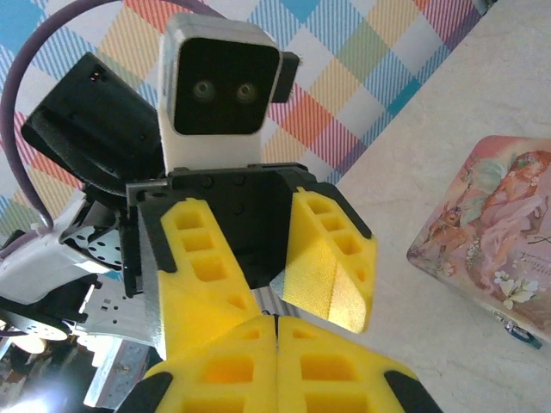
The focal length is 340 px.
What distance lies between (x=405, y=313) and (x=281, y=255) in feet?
1.19

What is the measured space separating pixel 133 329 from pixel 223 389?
0.45 metres

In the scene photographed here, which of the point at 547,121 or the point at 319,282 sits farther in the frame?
the point at 547,121

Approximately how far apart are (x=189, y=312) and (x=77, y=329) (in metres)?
0.40

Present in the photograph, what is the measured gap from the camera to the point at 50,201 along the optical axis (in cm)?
67.2

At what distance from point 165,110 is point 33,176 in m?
0.65

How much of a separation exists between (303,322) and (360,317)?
0.04 m

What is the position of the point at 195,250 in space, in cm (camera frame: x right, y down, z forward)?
(-2.6, 1.5, 11.6)

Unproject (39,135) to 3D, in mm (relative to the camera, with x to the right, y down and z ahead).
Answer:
(-133, -41, 192)

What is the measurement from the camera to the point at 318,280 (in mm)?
142

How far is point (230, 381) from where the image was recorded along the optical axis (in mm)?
73

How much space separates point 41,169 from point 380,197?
25.13 inches

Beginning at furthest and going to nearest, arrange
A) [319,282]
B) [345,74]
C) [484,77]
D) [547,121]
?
[345,74] → [484,77] → [547,121] → [319,282]

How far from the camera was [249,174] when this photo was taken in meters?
0.16

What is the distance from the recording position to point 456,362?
0.38 meters

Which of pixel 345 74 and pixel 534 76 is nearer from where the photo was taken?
pixel 534 76

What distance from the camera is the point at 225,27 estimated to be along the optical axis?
12.9 centimetres

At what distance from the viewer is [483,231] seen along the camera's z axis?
0.34 metres

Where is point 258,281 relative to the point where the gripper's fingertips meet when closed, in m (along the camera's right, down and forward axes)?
(-0.008, 0.005, 0.091)

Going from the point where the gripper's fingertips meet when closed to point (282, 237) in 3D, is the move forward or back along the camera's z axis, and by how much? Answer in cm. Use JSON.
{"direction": "forward", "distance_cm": 7.4}

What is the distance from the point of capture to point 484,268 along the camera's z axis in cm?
32.7

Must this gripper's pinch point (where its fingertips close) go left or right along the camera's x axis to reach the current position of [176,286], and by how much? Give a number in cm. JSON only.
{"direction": "left", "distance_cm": 2.9}

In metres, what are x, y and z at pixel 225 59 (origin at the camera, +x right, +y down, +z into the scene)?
(-0.018, -0.058, 0.131)

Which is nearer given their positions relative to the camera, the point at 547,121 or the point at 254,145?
the point at 254,145

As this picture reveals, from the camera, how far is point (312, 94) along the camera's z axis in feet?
2.29

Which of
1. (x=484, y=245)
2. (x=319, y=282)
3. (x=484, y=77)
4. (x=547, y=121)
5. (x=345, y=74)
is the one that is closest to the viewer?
(x=319, y=282)

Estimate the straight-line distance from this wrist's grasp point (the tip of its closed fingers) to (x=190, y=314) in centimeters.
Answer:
2.6
